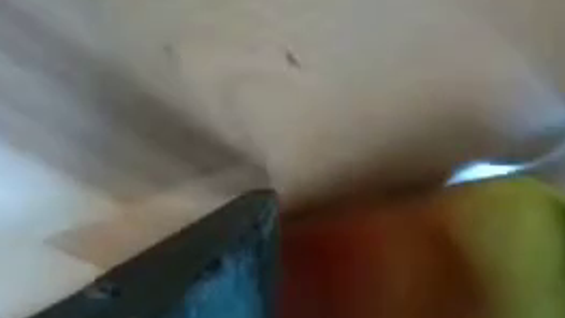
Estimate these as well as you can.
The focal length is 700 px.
- depth of the point at 271,265: 10.0 cm
- depth of the point at 97,46: 9.4 cm
- depth of the point at 63,31: 9.2 cm
- depth of the point at 168,308: 7.2 cm
